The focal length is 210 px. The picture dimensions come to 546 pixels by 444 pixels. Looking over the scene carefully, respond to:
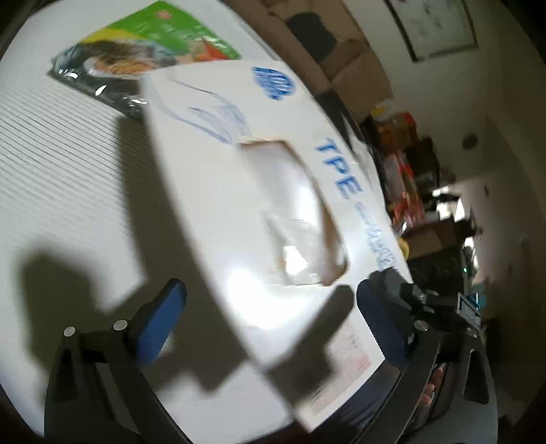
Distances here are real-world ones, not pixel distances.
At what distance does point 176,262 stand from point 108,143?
0.364 ft

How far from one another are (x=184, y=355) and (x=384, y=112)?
2.41m

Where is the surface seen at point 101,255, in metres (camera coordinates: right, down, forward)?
(-0.113, 0.023, 0.105)

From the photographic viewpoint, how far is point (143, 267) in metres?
0.13

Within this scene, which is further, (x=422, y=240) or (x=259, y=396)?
(x=422, y=240)

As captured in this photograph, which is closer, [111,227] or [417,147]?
[111,227]

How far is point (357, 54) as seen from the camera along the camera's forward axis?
1153 mm

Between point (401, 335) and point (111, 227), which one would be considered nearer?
point (401, 335)

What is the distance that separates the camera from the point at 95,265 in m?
0.10

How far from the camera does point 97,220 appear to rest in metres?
0.11

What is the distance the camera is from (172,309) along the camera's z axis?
0.09 metres

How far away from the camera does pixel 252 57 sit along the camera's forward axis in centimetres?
34.6

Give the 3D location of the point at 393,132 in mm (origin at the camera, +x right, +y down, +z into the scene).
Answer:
(1297, -937, 1817)

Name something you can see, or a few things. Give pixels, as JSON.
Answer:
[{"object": "green food packet", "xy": [150, 51]}, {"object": "white table", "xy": [61, 164]}, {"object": "white glove box", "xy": [239, 191]}]

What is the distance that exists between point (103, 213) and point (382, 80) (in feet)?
6.39

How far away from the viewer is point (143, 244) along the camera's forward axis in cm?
13.2

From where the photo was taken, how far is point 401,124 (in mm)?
1784

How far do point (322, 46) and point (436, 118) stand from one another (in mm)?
1768
